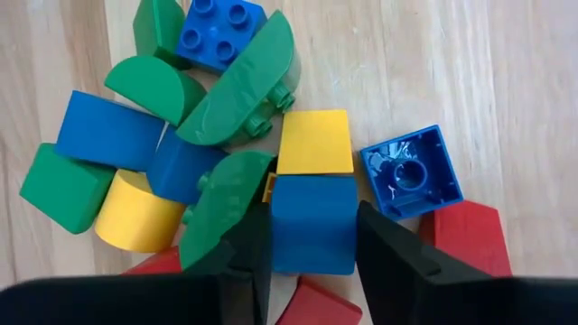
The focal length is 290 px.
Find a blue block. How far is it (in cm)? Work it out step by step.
Pixel: (406, 162)
Endpoints: (398, 137), (424, 212)
Span in the image = √((424 − 398)² + (212 − 137)²) = 79 px
True span ≈ 3.2 cm
Depth = focal length × true span / span in the image = 290 × 3.2 / 79 = 11.7 cm
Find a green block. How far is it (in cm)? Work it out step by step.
Pixel: (67, 183)
Endpoints: (28, 173), (101, 204)
Span in the image = √((101 − 28)² + (204 − 173)²) = 79 px
True span ≈ 3.9 cm
Depth = focal length × true span / span in the image = 290 × 3.9 / 79 = 14.3 cm
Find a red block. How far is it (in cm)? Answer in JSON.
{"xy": [461, 228], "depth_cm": 11.8}
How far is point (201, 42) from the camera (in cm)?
12.3
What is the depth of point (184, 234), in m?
0.119
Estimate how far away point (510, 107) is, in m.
0.132
